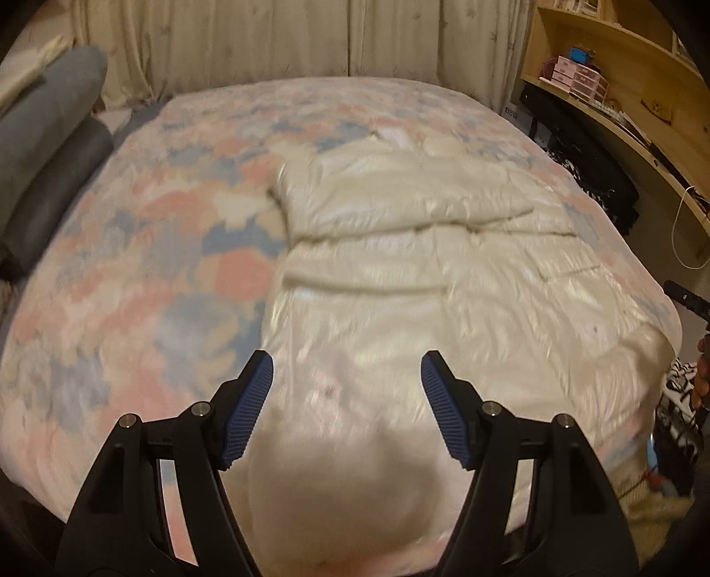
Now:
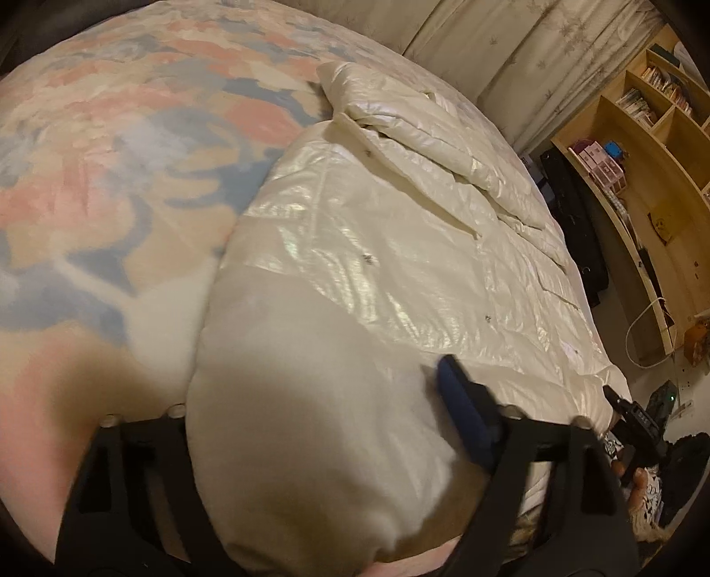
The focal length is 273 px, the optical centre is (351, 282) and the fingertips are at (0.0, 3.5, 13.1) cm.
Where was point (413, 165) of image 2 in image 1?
[367, 256]
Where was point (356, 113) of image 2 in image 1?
[304, 234]
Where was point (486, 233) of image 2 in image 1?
[455, 277]
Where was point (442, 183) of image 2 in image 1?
[401, 252]
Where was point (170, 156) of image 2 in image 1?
[196, 344]
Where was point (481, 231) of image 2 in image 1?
[447, 281]
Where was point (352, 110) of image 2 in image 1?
[299, 234]
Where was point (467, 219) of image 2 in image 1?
[430, 278]
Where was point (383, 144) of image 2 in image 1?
[334, 256]
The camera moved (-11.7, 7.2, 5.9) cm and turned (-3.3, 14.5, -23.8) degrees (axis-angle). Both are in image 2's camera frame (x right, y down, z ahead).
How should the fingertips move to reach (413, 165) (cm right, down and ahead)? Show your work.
Match in image 1: (367, 256)
Lens distortion: small
Corrected for the turn = (367, 256) rotated by (3.3, -14.5, 23.8) degrees = (312, 234)
Shift in x = 312 - 413 = -101 px
Pixels from centre = 312 - 351 = -39 px
Depth = (focal length · move right - pixels from centre · move ahead) / shift = (273 · (-11.7) - (-39) · 5.9) / (-101) = (-3194.1 - (-230.1)) / (-101) = -2964 / (-101) = 29.3 cm
Right of the camera ≈ 7.3 cm
Down from the camera ≈ -13.6 cm
Offset = (right, down, depth) - fingertips = (7.3, -13.6, 29.3) - (0.0, 3.5, 13.1) = (7.3, -17.1, 16.2) cm
Is that point where the fingertips would close? no
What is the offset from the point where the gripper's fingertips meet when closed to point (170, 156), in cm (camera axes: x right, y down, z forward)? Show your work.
Match in image 1: (196, 344)
Lens distortion: noticeable, but triangulation still works here
Corrected for the turn = (196, 344) rotated by (3.3, -14.5, 23.8) degrees = (77, 242)
Shift in x = 77 - 170 = -93 px
Pixels from centre = 77 - 351 = -274 px
Depth = (focal length · move right - pixels from centre · move ahead) / shift = (273 · (-11.7) - (-274) · 5.9) / (-93) = (-3194.1 - (-1616.6)) / (-93) = -1577.5 / (-93) = 17.0 cm
Right of the camera ≈ -14.9 cm
Down from the camera ≈ -10.4 cm
Offset = (right, down, depth) - fingertips = (-14.9, -10.4, 17.0) - (0.0, 3.5, 13.1) = (-14.9, -13.9, 3.9) cm
Is that point where the fingertips would close? no
